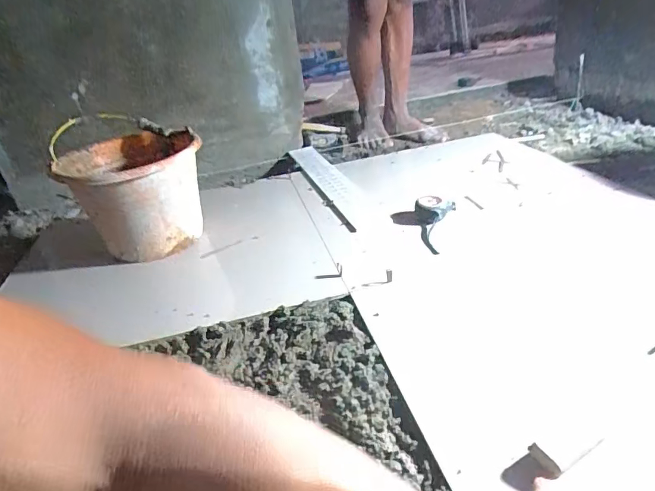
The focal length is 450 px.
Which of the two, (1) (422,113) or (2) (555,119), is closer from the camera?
(2) (555,119)

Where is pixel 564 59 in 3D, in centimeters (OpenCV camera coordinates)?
(69.5, -54.6, 132.4)

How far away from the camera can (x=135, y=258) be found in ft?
2.82

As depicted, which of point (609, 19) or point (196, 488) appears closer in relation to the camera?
point (196, 488)

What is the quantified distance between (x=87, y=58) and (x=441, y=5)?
1.46 meters

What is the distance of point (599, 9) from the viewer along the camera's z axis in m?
1.19

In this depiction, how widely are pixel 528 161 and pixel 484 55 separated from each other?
1322mm

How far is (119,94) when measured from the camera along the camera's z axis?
1.18 m

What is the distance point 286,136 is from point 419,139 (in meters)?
0.40

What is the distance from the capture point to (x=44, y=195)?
0.79 metres

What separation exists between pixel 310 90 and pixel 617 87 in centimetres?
111.6

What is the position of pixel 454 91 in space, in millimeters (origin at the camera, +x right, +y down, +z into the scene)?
(469, -568, 1664)

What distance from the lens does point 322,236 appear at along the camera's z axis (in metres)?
0.91

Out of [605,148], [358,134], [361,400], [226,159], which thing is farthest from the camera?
[358,134]

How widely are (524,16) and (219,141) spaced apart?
1.62 m

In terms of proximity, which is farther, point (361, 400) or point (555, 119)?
point (555, 119)

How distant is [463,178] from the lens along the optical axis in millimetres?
970

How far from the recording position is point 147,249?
33.12 inches

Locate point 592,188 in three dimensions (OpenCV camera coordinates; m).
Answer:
(0.559, -0.120, 0.955)

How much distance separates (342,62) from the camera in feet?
7.14

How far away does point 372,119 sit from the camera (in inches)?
58.81

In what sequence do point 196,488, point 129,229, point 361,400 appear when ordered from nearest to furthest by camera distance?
1. point 196,488
2. point 361,400
3. point 129,229
